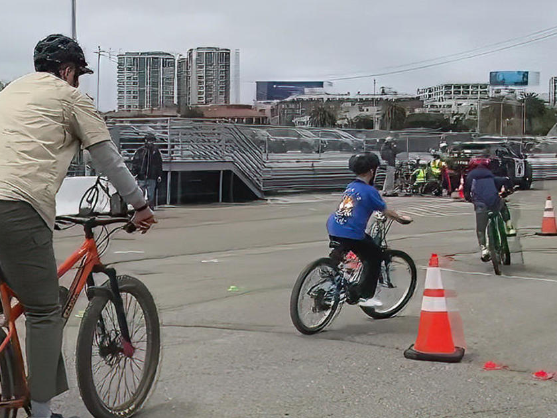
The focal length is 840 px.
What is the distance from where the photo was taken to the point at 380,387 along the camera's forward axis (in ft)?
18.1

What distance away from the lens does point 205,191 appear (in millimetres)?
25432

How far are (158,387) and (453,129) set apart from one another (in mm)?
75180

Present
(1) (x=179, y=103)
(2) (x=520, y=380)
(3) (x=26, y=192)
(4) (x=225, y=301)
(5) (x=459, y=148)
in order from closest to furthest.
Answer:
1. (3) (x=26, y=192)
2. (2) (x=520, y=380)
3. (4) (x=225, y=301)
4. (5) (x=459, y=148)
5. (1) (x=179, y=103)

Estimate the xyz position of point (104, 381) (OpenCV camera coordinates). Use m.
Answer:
(-0.94, 0.93, 4.58)

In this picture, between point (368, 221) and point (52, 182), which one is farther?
point (368, 221)

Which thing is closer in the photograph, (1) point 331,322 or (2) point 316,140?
(1) point 331,322

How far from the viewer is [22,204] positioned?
3.78m

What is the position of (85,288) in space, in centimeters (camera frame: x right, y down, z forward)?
(-102, 42, 451)

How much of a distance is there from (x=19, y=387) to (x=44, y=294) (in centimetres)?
49

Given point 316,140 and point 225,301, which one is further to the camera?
point 316,140

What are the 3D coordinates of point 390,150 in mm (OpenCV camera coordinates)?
(3859, -2016, 28738)

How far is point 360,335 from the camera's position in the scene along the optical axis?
722 cm

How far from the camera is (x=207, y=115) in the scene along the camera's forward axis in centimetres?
5023

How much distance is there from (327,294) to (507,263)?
16.9 feet

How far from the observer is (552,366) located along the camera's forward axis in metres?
6.10

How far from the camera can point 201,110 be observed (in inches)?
2060

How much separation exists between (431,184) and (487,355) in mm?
22045

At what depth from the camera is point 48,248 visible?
13.0 ft

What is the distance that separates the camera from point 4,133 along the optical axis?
153 inches

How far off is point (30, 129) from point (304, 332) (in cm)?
376

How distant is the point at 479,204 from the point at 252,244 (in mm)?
4501

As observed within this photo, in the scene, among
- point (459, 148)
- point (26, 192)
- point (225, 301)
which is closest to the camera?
point (26, 192)
